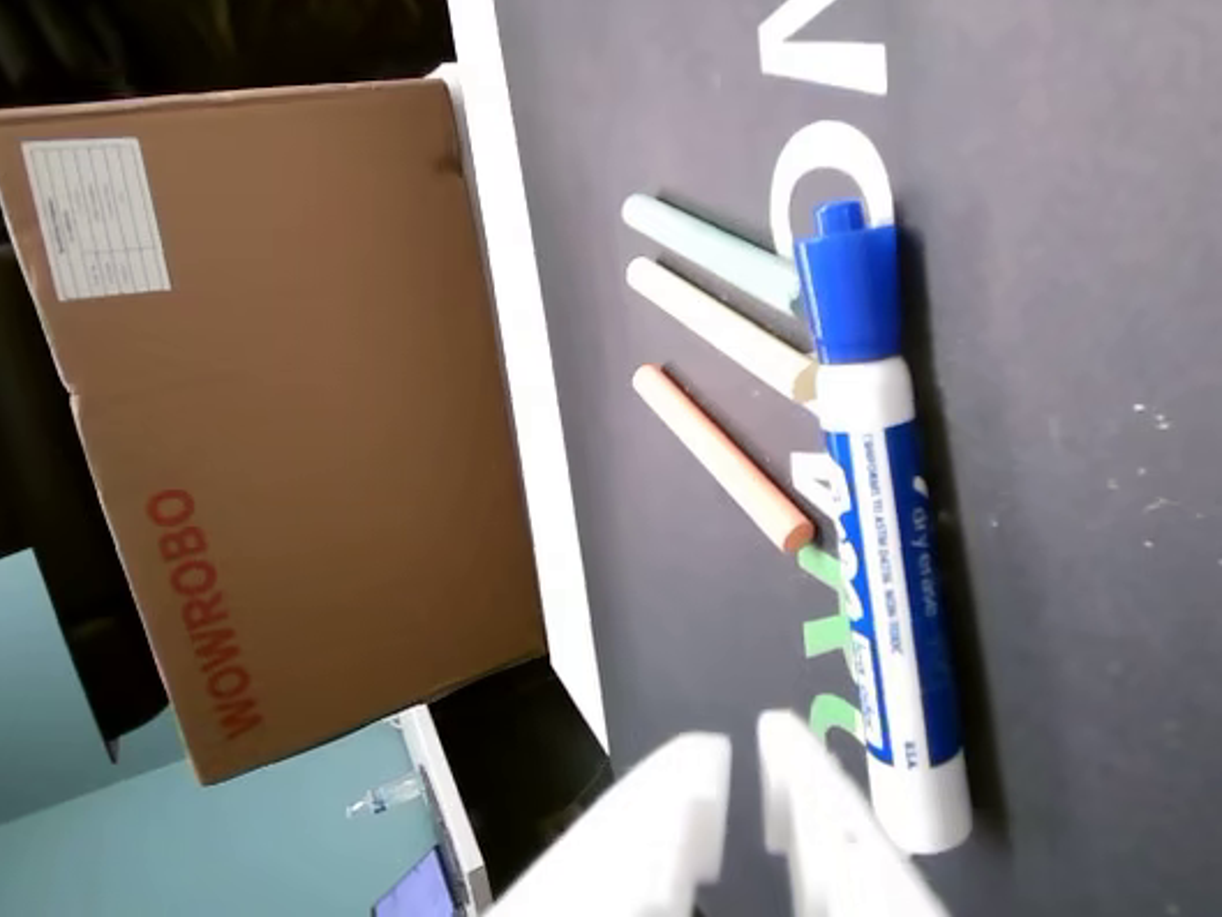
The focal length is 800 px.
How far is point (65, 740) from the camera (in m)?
2.547
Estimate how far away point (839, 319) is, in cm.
13.8
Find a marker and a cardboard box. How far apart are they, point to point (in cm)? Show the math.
Marker: pixel (881, 527), depth ~ 14.0 cm
Cardboard box: pixel (278, 407), depth ~ 45.5 cm
Difference in the image plane ~ 27.4 cm
Depth difference = 45.5 - 14.0 = 31.5 cm
Distance = sqrt(difference in the image plane**2 + depth difference**2) = sqrt(27.4**2 + 31.5**2) = 41.7 cm
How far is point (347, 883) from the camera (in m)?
2.250
